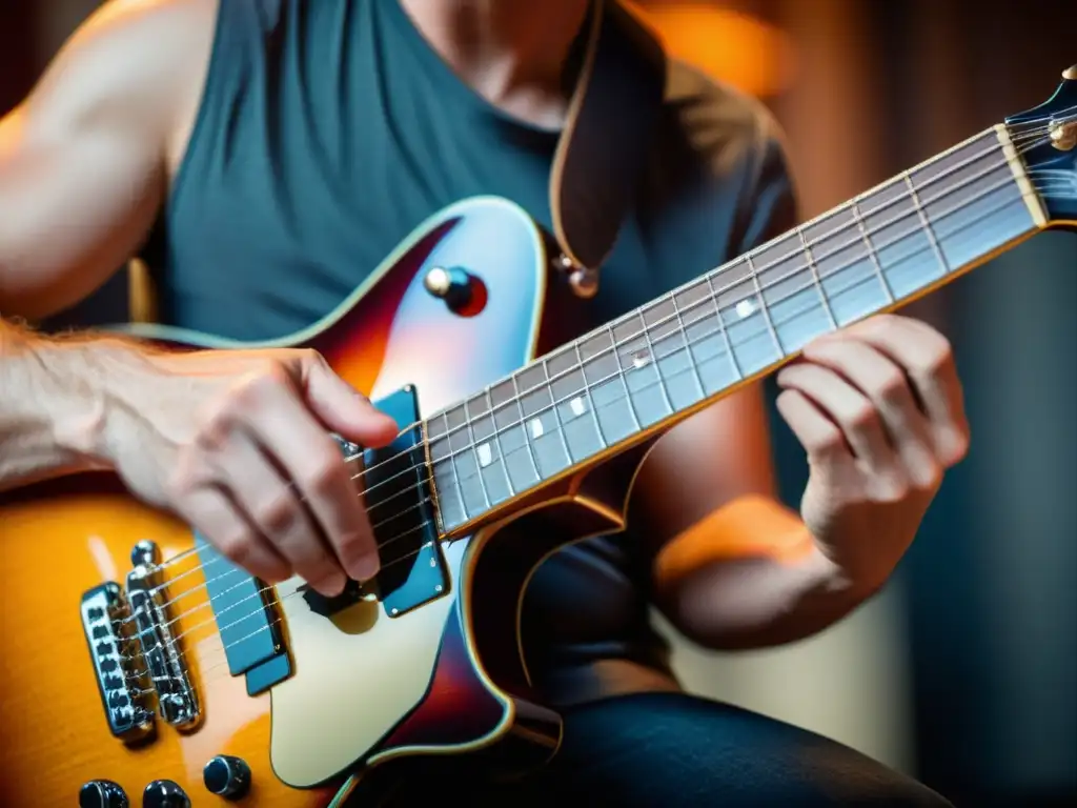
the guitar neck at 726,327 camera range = 84.0 centimeters.
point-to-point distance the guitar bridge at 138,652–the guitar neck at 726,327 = 41.7 centimeters.
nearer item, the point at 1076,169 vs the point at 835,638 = The point at 1076,169.
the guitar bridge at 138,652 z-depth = 94.9 centimeters.
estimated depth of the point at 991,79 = 108.0 centimeters.
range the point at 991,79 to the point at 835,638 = 40.9 centimeters.
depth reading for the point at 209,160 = 105.9 centimeters.
